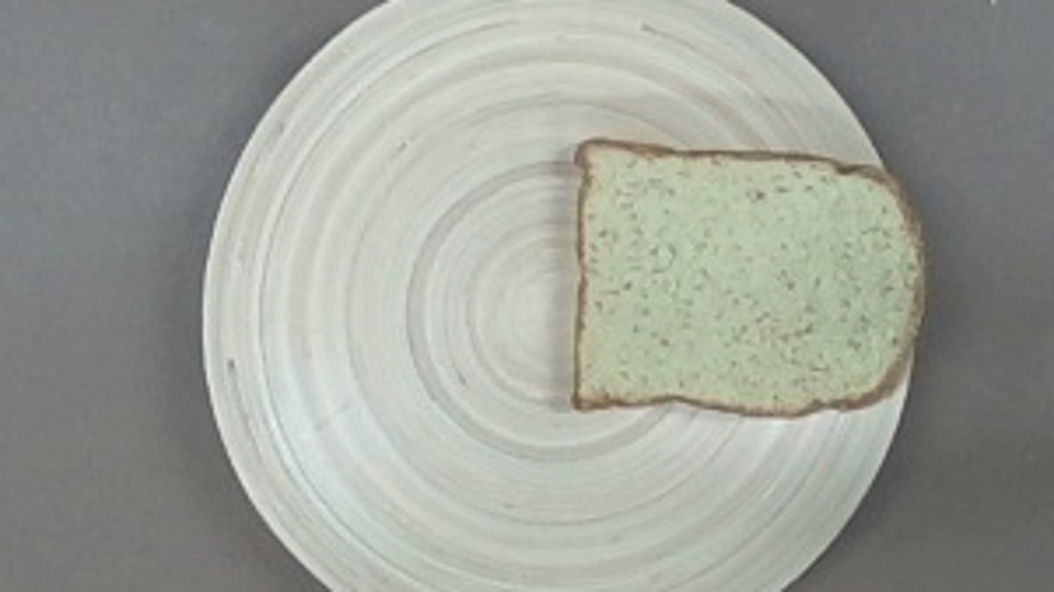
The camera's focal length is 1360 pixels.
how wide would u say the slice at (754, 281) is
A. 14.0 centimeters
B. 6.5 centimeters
A. 14.0 centimeters
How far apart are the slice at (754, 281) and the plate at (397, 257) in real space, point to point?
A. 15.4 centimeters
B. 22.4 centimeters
A. 15.4 centimeters
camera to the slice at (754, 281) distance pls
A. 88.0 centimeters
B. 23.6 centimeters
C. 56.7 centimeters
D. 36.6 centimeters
C. 56.7 centimeters
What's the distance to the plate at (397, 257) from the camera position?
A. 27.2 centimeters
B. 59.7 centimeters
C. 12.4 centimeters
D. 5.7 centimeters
B. 59.7 centimeters
